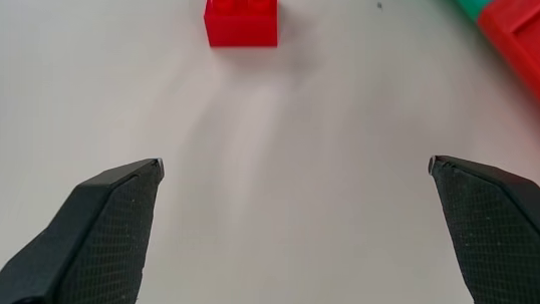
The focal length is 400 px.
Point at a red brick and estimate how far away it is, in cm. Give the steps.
Pixel: (242, 4)
Endpoints: (206, 6), (277, 5)
Span in pixels = sqrt((277 - 206)^2 + (6 - 5)^2) = 71 px
Physical span ≈ 3.3 cm
Distance = focal length * physical span / span in pixels = 400 * 3.3 / 71 = 18.6 cm
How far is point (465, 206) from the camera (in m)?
0.087
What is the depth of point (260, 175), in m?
0.162
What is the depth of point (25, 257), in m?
0.060
